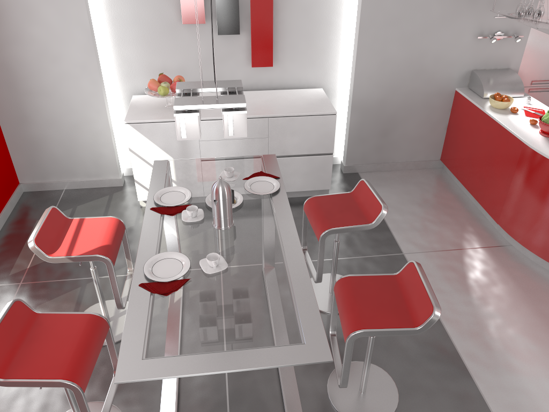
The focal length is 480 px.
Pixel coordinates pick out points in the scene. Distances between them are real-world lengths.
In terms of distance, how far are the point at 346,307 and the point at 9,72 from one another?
3517 mm

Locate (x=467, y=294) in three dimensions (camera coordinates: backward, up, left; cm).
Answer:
(-351, -65, -143)

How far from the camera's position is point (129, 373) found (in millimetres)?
1727

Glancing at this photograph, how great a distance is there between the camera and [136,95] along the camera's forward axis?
443cm

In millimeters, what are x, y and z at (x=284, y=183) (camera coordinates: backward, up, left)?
(-4459, 209, -98)

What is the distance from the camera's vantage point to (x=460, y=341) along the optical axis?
313 cm

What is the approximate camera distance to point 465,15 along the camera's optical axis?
4.29 meters

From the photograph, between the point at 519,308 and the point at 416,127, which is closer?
the point at 519,308

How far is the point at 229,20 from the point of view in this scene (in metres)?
4.20

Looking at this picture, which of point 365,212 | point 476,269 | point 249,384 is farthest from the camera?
point 476,269

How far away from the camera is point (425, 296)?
230cm

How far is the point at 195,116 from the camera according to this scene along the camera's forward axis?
1982mm

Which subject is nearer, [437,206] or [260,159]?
[260,159]

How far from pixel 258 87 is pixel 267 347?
3272mm

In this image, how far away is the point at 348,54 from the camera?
14.9ft

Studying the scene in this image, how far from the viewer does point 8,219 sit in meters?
4.27

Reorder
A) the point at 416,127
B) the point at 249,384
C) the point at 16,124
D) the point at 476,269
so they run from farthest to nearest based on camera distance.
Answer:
the point at 416,127 → the point at 16,124 → the point at 476,269 → the point at 249,384

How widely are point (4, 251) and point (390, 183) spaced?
358cm

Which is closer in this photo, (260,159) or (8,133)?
(260,159)

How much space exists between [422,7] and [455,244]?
210cm

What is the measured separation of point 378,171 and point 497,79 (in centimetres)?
141

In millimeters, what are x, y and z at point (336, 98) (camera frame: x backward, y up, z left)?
(-4789, 1077, -629)

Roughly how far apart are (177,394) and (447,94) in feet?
12.1
